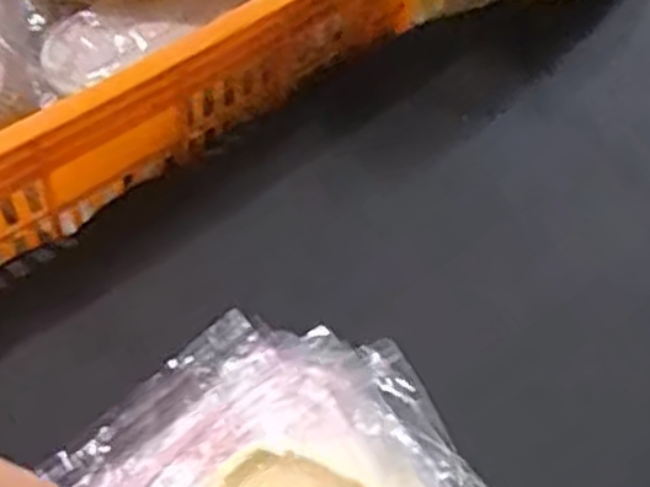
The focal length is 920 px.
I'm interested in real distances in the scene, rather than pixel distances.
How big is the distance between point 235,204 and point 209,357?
0.451 feet

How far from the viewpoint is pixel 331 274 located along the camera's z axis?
691 mm

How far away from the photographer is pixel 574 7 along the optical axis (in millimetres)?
813

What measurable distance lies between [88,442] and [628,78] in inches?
20.78

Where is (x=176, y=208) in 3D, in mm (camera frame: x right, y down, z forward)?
(-110, -25, 684)

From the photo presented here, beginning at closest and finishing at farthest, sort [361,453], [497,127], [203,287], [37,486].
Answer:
[37,486] < [361,453] < [203,287] < [497,127]

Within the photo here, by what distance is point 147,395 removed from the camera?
58.3cm

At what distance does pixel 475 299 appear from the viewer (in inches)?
28.22

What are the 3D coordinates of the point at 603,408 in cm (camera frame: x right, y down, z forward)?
(21.7, 12.9, 71.3)

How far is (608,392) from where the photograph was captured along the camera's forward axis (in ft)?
2.348

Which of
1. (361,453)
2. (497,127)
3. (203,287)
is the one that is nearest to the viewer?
(361,453)

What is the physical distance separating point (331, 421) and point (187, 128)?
26.8 centimetres

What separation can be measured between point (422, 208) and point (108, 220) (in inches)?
9.40

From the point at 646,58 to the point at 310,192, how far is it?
32.4 centimetres

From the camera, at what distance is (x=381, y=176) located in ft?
2.340

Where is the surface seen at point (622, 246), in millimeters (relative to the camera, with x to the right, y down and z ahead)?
(235, 3, 731)

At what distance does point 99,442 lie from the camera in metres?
0.570

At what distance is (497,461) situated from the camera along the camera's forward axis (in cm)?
70.1

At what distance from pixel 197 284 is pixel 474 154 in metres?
0.245

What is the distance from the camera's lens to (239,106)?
73.9 centimetres

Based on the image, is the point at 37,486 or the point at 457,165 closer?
the point at 37,486
